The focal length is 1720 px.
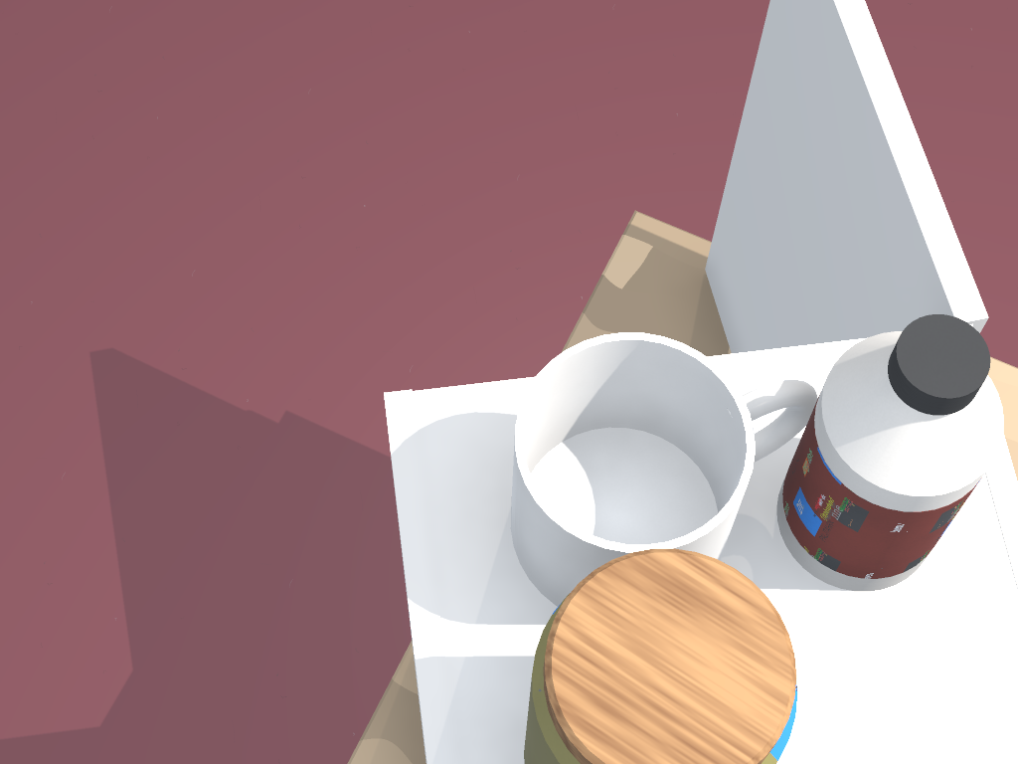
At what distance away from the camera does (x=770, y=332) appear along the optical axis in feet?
3.29

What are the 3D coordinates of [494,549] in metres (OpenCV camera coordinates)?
(-0.006, 0.065, 0.667)

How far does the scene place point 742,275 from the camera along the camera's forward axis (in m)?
1.04

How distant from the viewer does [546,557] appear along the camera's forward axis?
2.041 feet

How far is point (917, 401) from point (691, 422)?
123 mm

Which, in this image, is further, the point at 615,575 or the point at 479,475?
the point at 479,475

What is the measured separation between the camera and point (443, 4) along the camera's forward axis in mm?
2062

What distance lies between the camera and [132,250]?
1909mm

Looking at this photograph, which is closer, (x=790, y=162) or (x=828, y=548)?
(x=828, y=548)

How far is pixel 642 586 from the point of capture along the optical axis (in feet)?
1.73

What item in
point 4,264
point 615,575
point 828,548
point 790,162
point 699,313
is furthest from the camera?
point 4,264

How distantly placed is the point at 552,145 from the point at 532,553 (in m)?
1.39

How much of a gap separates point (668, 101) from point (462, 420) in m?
1.38

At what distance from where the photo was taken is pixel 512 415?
2.270 ft

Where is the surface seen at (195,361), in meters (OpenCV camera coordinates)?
(-0.337, -0.022, 1.851)

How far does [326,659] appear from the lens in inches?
67.35

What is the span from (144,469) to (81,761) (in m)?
0.31
